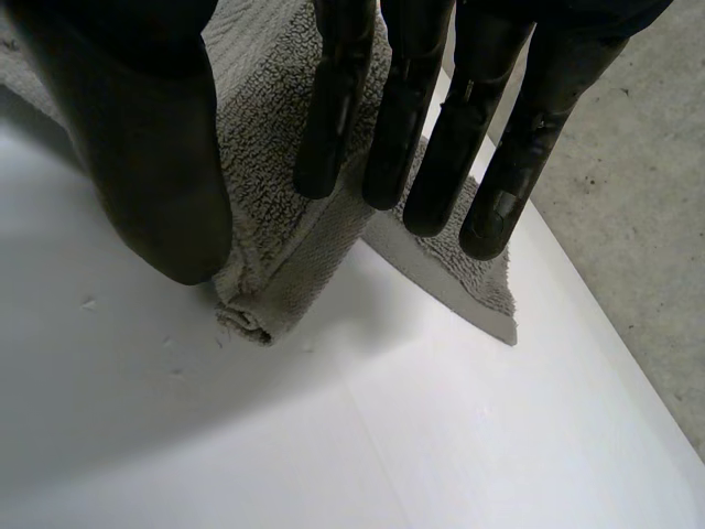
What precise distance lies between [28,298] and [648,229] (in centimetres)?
63.0

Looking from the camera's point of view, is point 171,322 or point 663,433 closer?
point 171,322

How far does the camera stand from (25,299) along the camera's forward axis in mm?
97

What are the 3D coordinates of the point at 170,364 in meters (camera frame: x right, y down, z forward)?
(-0.045, 0.026, 0.110)

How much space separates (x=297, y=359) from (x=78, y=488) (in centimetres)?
6.5

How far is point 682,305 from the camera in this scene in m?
0.522

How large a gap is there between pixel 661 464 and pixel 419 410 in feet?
1.089

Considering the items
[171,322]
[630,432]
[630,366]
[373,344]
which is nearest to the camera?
[171,322]

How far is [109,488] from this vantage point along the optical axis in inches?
3.52

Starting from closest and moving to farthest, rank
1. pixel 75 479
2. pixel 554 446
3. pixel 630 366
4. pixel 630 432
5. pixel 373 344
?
pixel 75 479 → pixel 373 344 → pixel 554 446 → pixel 630 432 → pixel 630 366

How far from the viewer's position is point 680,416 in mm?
528

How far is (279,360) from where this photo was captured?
132 millimetres

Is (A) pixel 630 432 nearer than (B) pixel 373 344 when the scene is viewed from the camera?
No

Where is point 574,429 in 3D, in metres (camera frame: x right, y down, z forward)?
(0.134, 0.100, 0.255)

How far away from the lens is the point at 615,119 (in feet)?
1.816

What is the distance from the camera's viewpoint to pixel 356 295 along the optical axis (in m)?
0.173

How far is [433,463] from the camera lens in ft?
0.498

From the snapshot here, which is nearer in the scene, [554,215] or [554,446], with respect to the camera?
[554,446]

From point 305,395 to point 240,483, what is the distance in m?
0.032

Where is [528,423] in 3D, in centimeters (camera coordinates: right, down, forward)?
(8.9, 8.1, 21.3)

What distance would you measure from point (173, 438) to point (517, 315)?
9.68 inches

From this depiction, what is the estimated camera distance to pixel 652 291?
0.538m
